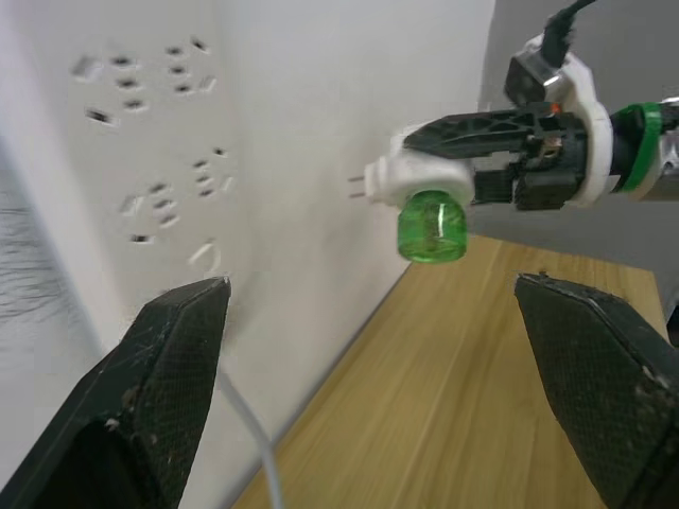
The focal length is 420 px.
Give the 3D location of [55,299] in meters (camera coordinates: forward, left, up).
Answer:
(0.151, 0.103, -0.017)

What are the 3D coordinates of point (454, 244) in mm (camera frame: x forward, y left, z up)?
(235, -65, 5)

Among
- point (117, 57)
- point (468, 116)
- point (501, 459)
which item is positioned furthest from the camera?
point (501, 459)

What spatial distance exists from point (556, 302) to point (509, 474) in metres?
0.333

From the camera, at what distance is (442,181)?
232 mm

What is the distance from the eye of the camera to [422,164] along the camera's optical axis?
0.231 meters

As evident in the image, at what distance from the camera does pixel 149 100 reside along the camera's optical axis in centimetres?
14.4

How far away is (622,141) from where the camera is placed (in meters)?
0.237

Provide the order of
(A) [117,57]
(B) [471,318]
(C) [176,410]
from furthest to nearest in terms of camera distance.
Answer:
1. (B) [471,318]
2. (A) [117,57]
3. (C) [176,410]

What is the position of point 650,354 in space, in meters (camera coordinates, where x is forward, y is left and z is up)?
(0.063, -0.048, -0.016)

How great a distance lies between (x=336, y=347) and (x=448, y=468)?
15.4 cm

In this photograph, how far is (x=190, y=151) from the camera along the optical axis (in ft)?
0.540

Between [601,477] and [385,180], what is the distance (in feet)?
0.632

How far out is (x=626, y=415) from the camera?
64 mm

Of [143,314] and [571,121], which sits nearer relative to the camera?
[143,314]

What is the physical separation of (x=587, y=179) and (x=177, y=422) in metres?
0.252

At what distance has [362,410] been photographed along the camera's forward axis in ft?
1.316

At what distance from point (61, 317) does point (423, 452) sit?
0.315 m

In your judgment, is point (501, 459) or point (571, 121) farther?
point (501, 459)

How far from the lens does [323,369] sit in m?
0.428

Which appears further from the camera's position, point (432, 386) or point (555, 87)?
point (432, 386)

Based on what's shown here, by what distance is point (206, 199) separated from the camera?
179 millimetres

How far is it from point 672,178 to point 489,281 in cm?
33.5
